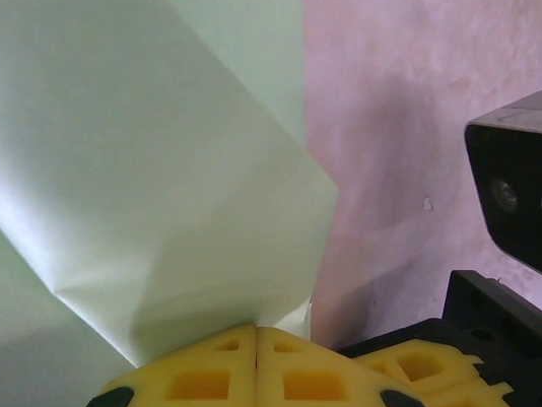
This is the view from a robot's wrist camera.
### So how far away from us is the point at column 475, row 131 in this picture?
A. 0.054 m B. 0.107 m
B

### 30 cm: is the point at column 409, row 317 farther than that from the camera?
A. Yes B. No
B

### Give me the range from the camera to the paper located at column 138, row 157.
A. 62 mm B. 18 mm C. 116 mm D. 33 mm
A

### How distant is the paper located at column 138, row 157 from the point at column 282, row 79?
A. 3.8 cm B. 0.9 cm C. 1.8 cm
A

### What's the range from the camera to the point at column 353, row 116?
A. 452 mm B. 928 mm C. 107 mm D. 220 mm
C

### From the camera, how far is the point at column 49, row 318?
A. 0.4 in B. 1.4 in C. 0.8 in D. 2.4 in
D

